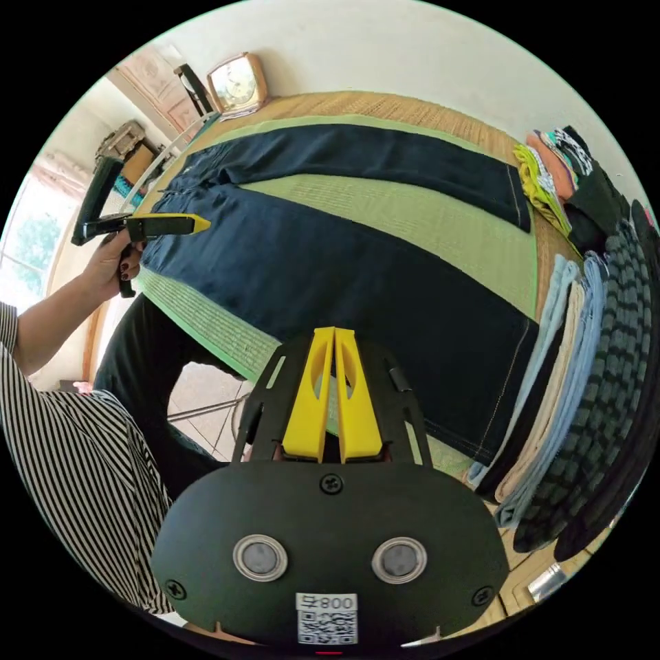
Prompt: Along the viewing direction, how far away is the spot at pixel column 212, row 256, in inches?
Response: 10.0 inches

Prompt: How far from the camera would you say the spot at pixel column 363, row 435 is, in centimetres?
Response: 6.3 centimetres

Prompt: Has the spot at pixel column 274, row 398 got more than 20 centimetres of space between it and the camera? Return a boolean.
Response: false

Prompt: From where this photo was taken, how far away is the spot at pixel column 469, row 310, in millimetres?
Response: 183 millimetres

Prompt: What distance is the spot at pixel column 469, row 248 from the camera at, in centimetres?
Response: 19.5 centimetres

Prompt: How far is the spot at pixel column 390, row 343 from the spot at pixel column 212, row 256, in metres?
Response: 0.291 metres

